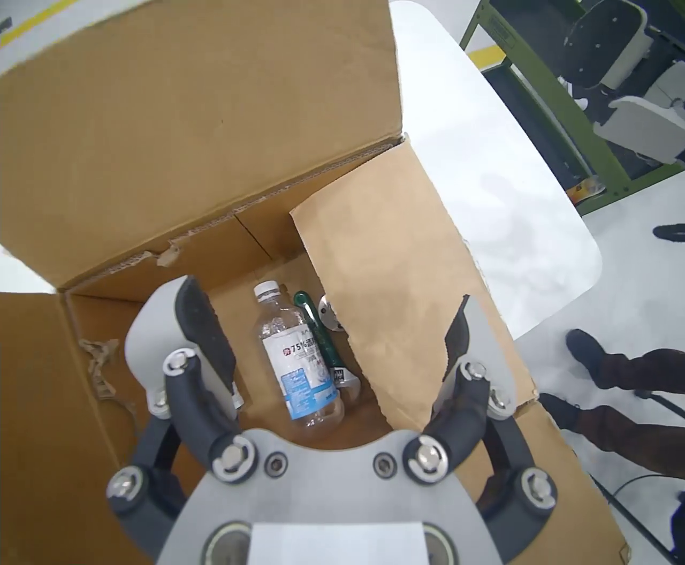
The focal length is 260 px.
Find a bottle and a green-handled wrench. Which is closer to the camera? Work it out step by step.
Bottle: pixel (312, 399), depth ≈ 27.3 cm
Green-handled wrench: pixel (345, 381), depth ≈ 32.3 cm
Compare the depths: 27.3 < 32.3
Closer: bottle
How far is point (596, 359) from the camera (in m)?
0.897
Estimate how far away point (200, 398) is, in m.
0.069
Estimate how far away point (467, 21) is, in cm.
122.7
